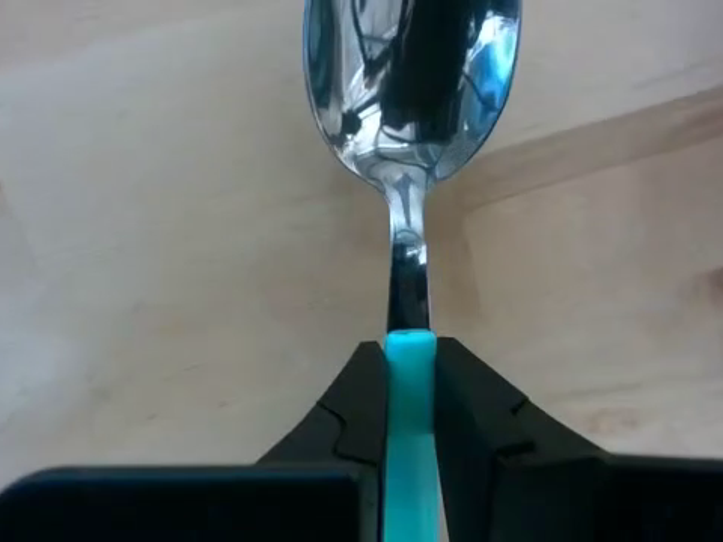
Input: How far off is the spot at pixel 530,432 from whoever took this picture (cm)?
Output: That's 6.5 cm.
Input: How far off is the spot at pixel 71,316 from whoever took this picture (cm)?
Output: That's 10.9 cm.
Input: How far off is the spot at pixel 38,228 from whoever took this picture (cm)?
Output: That's 10.4 cm.
Input: How far off is the spot at pixel 341,327 from whoever took this picture (cm)?
Output: That's 11.5 cm.
Input: How far off is the spot at pixel 559,131 from whoever took this picture (cm)?
Output: That's 11.1 cm.
